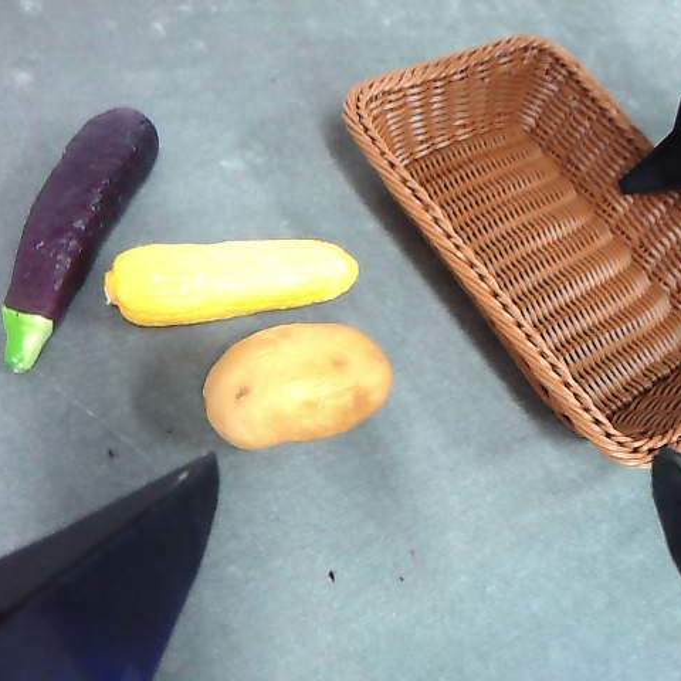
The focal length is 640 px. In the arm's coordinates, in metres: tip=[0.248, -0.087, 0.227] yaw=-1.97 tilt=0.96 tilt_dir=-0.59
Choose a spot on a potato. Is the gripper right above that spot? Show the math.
Potato: pixel (297, 385)
Spot straight below the gripper: (322, 637)
Offset right in the picture: about -0.028 m
Offset up in the picture: about 0.100 m
Picture right, in the arm's axes = (cos(yaw), sin(yaw)) = (cos(-1.97), sin(-1.97)) = (-0.389, -0.921)
Picture up, in the arm's axes = (-sin(yaw), cos(yaw)) = (0.921, -0.389)
Move = offset right * picture right + offset up * picture up = -0.028 * (-0.389, -0.921) + 0.100 * (0.921, -0.389) = (0.103, -0.013) m
Goal = tip + move = (0.248, -0.087) + (0.103, -0.013) = (0.351, -0.100) m
Length of the move = sqrt(0.103^2 + (-0.013)^2) = 0.104 m
Lined up (within 0.02 m)? 0.104 >= 0.02, so no
